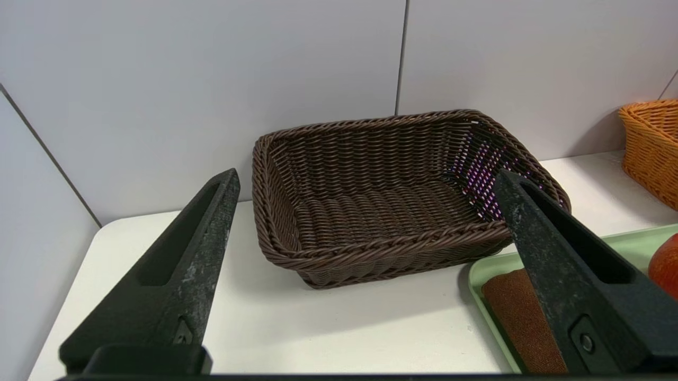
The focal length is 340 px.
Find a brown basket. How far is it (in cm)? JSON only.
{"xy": [377, 210], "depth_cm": 44.3}
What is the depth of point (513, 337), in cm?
30.0
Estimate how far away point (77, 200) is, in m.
0.432
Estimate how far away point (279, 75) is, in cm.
37.4
